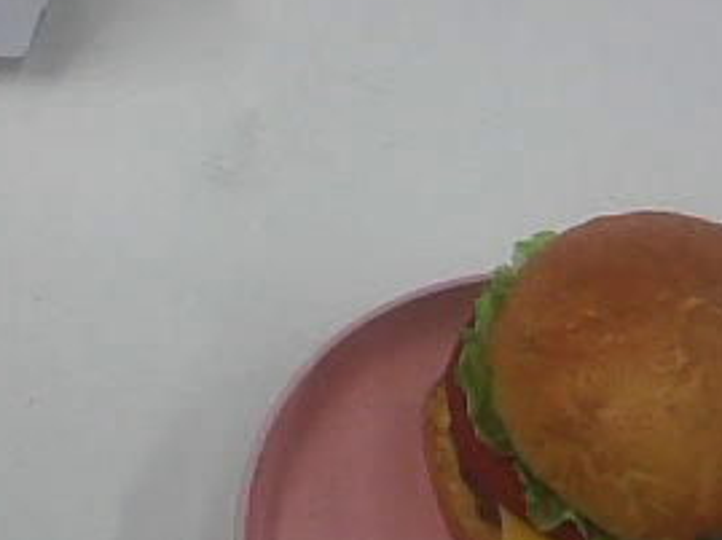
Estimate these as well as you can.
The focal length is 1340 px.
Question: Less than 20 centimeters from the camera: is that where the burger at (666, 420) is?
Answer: no

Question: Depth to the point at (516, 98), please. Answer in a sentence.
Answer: The estimated depth of the point at (516, 98) from the camera is 53.8 centimeters.

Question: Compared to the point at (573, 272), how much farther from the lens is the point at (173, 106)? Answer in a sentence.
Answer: The offset in depth of the point at (173, 106) relative to the point at (573, 272) is 17.0 centimeters.

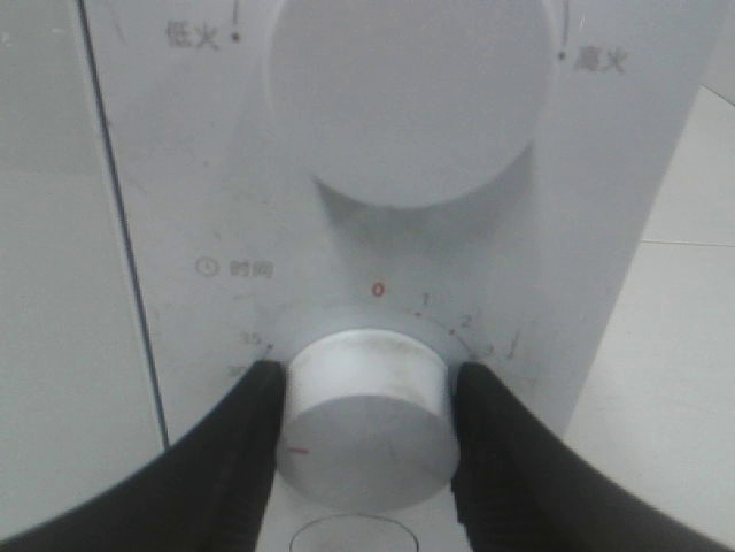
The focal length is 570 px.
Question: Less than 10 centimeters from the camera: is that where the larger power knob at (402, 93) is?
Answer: yes

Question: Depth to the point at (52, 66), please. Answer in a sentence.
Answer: The estimated depth of the point at (52, 66) from the camera is 8.8 centimeters.

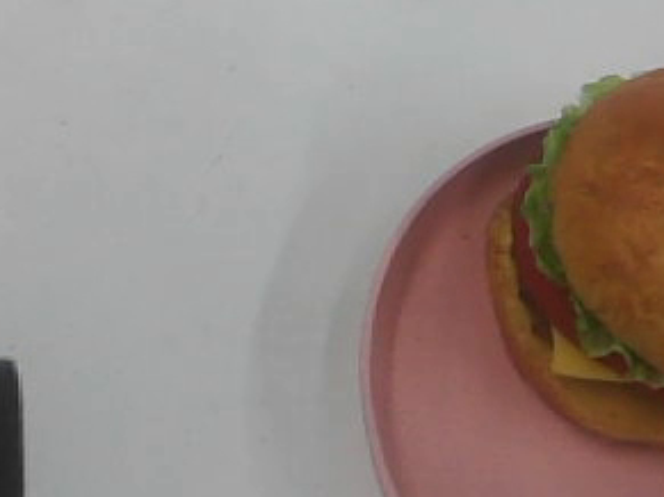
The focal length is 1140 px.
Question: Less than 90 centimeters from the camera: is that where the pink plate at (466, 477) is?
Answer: yes

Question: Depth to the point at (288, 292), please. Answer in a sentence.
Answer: The estimated depth of the point at (288, 292) from the camera is 38.9 centimeters.

